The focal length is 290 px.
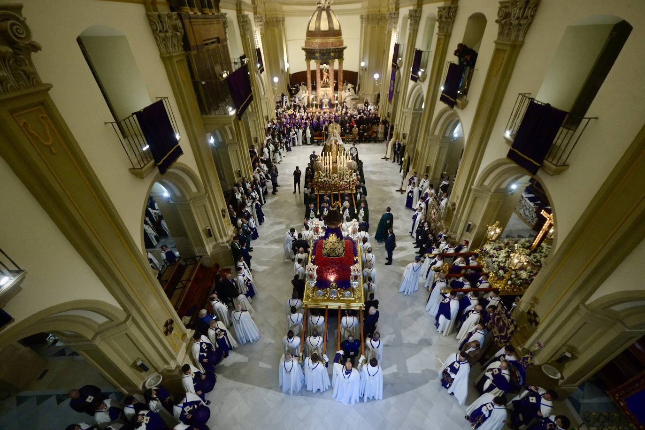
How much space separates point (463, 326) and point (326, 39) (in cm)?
2116

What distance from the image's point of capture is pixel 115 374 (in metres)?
5.96

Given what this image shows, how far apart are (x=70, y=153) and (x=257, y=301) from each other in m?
6.41

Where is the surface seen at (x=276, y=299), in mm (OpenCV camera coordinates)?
(-1494, 2738, 9344)

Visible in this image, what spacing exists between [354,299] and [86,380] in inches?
293

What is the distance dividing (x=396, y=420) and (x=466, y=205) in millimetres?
6817

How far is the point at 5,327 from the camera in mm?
3590

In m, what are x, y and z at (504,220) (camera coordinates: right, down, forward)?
(5.97, 0.19, 9.49)

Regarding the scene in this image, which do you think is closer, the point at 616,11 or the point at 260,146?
the point at 616,11

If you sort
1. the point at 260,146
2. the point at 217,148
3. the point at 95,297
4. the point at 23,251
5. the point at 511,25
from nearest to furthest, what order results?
1. the point at 23,251
2. the point at 95,297
3. the point at 511,25
4. the point at 217,148
5. the point at 260,146

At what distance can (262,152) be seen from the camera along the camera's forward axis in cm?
1817

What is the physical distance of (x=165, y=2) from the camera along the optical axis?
7367 millimetres

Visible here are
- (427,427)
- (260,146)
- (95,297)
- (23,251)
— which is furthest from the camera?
(260,146)

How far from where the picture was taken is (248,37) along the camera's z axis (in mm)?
15672

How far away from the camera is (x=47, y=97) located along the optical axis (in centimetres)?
401

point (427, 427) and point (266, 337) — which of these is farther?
point (266, 337)

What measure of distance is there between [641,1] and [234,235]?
11245 mm

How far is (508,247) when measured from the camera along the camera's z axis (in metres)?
8.86

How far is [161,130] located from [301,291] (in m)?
5.61

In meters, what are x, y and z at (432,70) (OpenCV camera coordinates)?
(4.78, -6.27, 12.56)

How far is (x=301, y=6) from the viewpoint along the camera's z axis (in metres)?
28.2

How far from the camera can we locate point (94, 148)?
5016mm

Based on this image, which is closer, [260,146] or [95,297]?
[95,297]
